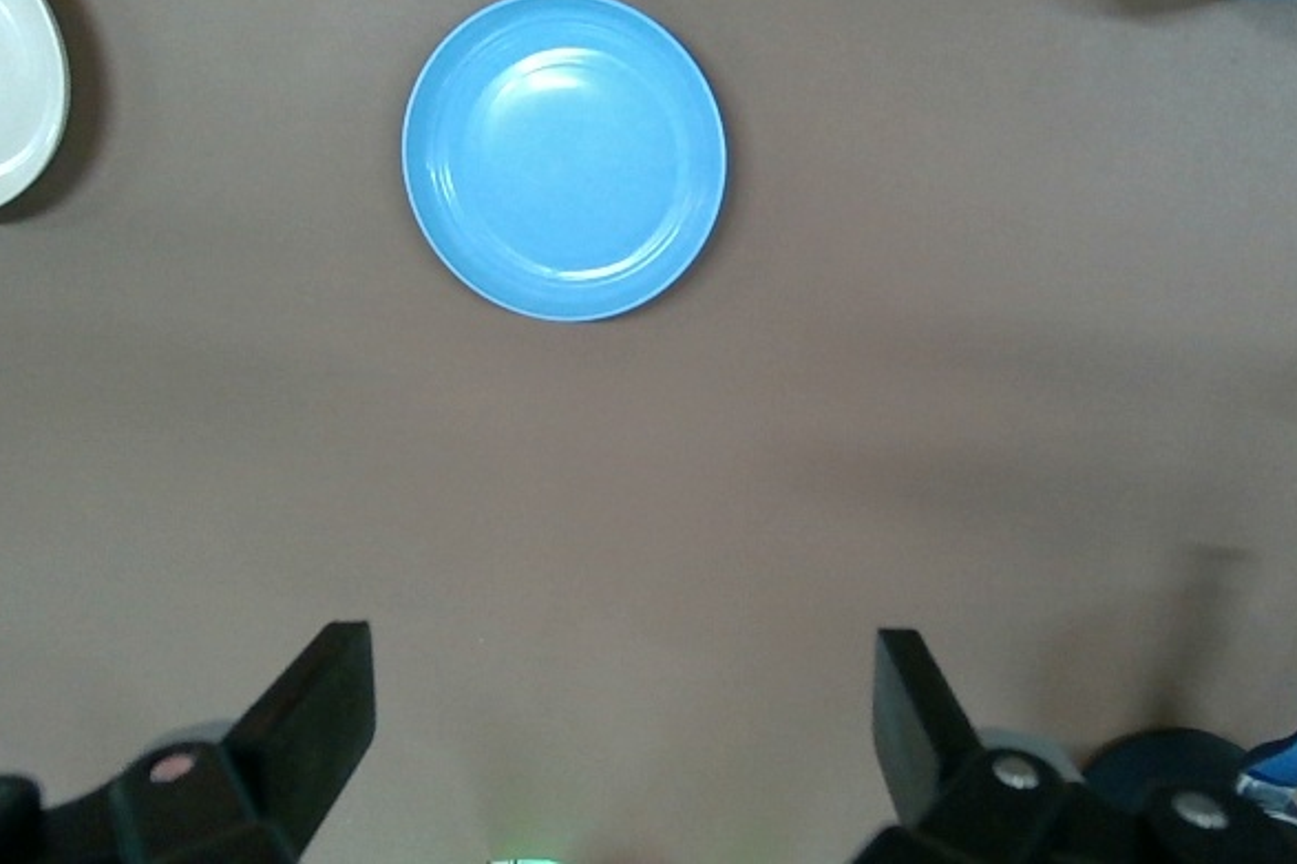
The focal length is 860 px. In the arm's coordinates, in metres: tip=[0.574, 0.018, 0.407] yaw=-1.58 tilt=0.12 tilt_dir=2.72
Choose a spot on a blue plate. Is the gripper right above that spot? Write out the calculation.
Blue plate: at (562, 129)
Going straight down, the gripper lands at: (694, 290)
Error right in the picture ≈ -0.081 m
Error up in the picture ≈ 0.103 m
Picture right, in the arm's axes = (cos(yaw), sin(yaw)) = (cos(-1.58), sin(-1.58)) = (-0.009, -1.000)
Picture up, in the arm's axes = (-sin(yaw), cos(yaw)) = (1.000, -0.009)
Move = error right * picture right + error up * picture up = -0.081 * (-0.009, -1.000) + 0.103 * (1.000, -0.009) = (0.104, 0.080) m
Goal = tip + move = (0.574, 0.018) + (0.104, 0.080) = (0.678, 0.098) m
Length of the move = sqrt(0.104^2 + 0.080^2) = 0.131 m
Lined up (within 0.02 m)? 0.131 >= 0.02, so no
